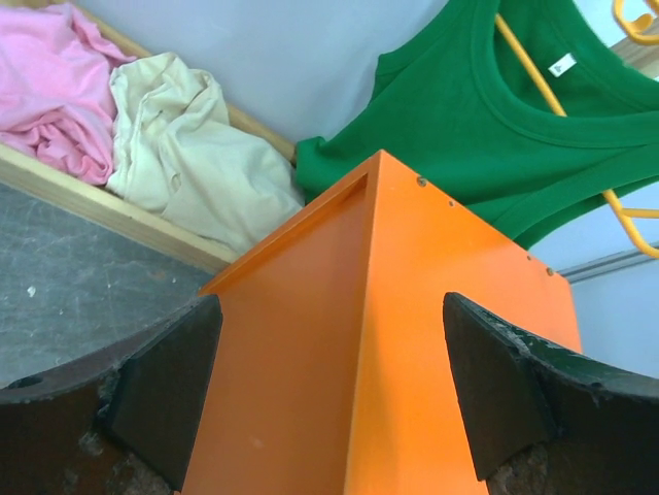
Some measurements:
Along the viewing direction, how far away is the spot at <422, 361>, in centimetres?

21.7 centimetres.

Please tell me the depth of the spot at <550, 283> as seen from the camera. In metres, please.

0.348 metres.

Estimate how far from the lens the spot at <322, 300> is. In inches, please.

10.1 inches.

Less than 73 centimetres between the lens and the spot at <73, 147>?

Yes.

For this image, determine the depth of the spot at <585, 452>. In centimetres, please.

6.4 centimetres.

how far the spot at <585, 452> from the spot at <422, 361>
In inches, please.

6.1 inches.

